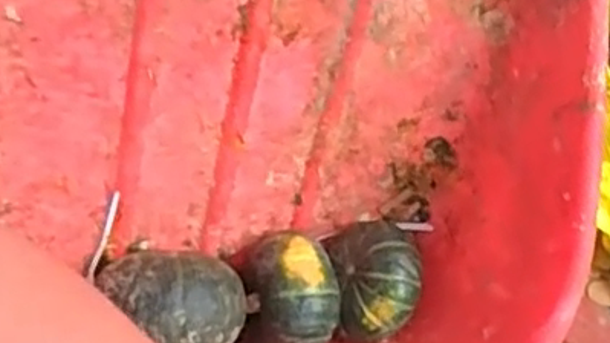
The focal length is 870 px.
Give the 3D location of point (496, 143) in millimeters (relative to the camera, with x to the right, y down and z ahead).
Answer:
(155, -23, 697)

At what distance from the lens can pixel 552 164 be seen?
627 mm

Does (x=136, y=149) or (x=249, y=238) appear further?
(x=249, y=238)

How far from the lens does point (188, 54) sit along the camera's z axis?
63.8cm

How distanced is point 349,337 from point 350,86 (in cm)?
21.9

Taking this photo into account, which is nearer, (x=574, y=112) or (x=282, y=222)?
(x=574, y=112)

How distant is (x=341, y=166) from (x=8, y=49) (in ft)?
0.912

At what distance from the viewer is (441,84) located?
0.692 m

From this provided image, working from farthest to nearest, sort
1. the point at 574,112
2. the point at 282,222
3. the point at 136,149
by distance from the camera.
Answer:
the point at 282,222
the point at 136,149
the point at 574,112

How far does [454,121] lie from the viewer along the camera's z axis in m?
0.709

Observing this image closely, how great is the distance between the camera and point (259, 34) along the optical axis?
63.5 cm

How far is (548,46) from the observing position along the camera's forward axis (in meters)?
0.612

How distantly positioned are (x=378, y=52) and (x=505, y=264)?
0.636 feet

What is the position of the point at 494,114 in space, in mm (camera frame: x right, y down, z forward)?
(152, -46, 688)

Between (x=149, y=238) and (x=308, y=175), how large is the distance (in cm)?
14.0

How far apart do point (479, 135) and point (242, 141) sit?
0.633 ft

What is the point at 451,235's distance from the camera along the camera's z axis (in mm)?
753

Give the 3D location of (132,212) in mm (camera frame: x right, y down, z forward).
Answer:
(-137, 32, 718)

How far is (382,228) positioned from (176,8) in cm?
26.8

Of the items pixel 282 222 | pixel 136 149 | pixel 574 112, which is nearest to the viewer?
pixel 574 112

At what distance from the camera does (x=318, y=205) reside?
29.96 inches

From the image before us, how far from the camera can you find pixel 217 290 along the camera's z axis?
0.674 metres

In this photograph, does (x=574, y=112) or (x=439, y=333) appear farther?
(x=439, y=333)
